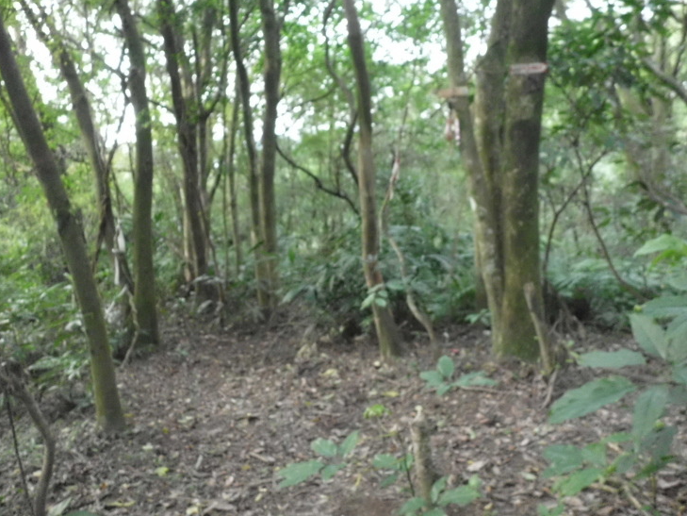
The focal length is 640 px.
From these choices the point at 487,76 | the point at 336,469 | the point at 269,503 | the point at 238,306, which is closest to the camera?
the point at 336,469

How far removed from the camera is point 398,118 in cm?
1271

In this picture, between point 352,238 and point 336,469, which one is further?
point 352,238

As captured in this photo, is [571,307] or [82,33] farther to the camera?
[82,33]

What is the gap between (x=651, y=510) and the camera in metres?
2.99

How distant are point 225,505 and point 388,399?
200cm

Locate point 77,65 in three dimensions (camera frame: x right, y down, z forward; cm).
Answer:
(-337, -244, 809)

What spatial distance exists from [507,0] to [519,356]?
313 cm

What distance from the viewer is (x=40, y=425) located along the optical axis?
324 centimetres

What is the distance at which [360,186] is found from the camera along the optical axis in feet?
21.1

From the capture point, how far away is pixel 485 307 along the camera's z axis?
694 cm

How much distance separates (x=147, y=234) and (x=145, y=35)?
13.1ft

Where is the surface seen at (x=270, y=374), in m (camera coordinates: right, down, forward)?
(-0.83, 1.32, 7.27)

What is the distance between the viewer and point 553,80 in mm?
5299

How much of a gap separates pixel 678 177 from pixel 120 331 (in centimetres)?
656

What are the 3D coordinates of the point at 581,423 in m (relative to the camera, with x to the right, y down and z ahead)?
(1.65, 1.14, 4.42)

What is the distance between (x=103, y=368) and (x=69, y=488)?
1.05m

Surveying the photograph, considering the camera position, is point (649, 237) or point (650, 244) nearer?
point (650, 244)

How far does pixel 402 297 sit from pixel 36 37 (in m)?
5.26

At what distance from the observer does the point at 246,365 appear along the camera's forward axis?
25.3 feet

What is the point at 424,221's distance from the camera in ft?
29.1

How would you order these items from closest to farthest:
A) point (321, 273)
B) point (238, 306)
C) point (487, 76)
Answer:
1. point (487, 76)
2. point (321, 273)
3. point (238, 306)

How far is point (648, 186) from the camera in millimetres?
5449
